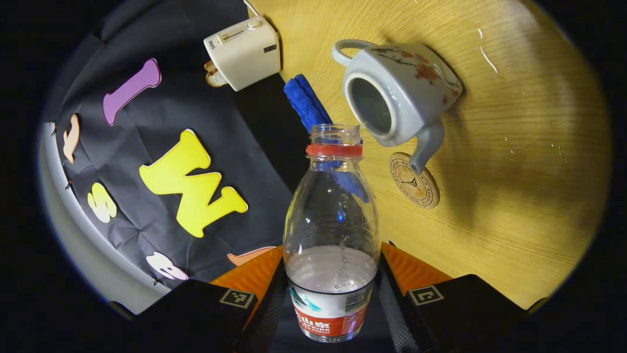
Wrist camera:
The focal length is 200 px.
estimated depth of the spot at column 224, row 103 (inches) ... 19.1
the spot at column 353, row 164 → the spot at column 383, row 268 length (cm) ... 7.0
